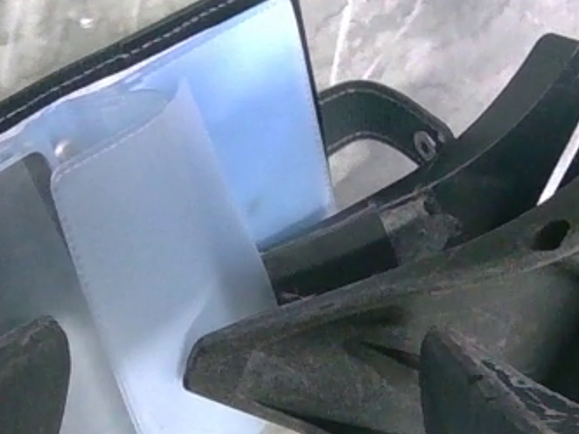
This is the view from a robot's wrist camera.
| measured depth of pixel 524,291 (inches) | 6 |
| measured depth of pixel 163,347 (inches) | 7 |
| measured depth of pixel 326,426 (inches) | 6 |
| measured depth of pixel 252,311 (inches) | 7 |
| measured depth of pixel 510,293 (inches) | 6 |
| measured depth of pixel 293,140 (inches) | 8 |
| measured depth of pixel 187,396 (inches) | 7 |
